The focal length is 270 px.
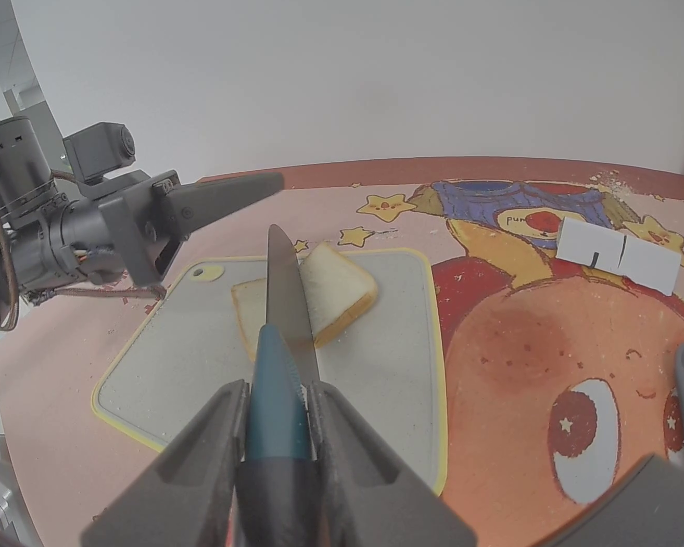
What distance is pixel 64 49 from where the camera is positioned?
379 millimetres

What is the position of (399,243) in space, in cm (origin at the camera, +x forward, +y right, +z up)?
(26.1, 5.5, 2.8)

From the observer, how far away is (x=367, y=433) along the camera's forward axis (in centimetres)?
7.0

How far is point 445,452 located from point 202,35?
65.7cm

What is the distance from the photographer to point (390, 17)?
0.935ft

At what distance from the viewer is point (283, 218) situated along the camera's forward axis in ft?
1.12

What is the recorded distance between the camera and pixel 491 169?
1.145 ft

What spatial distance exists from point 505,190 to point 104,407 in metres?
0.46

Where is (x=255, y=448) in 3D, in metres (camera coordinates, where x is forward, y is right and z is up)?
(0.067, -0.022, -0.050)

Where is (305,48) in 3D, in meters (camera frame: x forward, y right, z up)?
(0.342, -0.040, 0.355)

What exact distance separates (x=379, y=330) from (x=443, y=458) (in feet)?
0.29

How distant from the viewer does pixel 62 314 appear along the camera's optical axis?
25.1 cm

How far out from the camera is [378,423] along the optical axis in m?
0.14

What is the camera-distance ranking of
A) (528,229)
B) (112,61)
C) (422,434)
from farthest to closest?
(112,61)
(528,229)
(422,434)

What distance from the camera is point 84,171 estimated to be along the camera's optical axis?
11.0 centimetres

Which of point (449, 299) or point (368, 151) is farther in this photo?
point (368, 151)

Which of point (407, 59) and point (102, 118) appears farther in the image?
point (102, 118)

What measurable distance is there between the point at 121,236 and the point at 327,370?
0.476ft

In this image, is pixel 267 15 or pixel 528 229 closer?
pixel 528 229

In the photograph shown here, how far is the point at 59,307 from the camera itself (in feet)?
0.87

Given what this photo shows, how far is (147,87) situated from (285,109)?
39.4 cm

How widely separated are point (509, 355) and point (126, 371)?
0.29 metres

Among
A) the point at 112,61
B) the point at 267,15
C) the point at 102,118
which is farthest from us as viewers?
the point at 102,118
